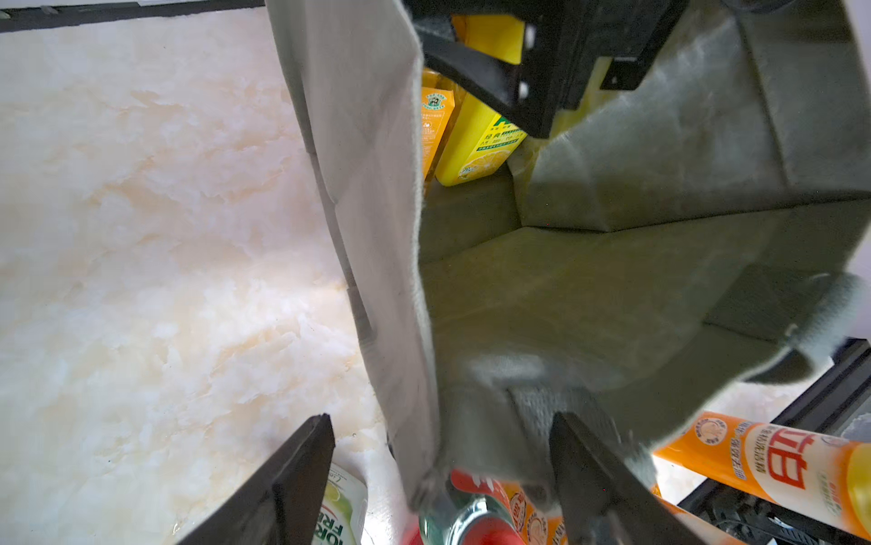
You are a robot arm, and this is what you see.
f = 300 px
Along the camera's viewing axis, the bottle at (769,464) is 9 inches out.
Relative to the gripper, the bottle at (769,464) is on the right.
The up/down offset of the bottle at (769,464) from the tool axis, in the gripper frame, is 5 inches down.
